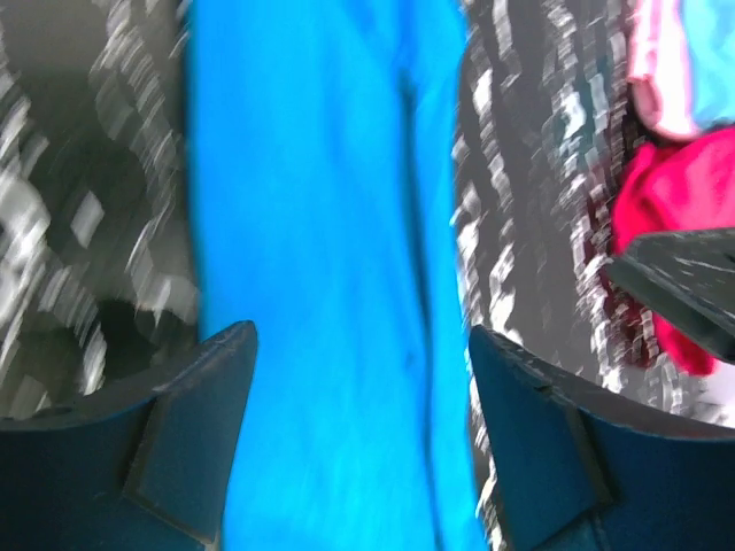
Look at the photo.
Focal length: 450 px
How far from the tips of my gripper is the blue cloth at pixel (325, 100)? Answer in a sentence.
Distance from the claw tips to the blue cloth at pixel (325, 100) is estimated at 13.1 centimeters.
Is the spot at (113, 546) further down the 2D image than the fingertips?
Yes.
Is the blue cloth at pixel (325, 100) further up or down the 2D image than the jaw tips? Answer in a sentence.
The blue cloth at pixel (325, 100) is further up in the 2D image.
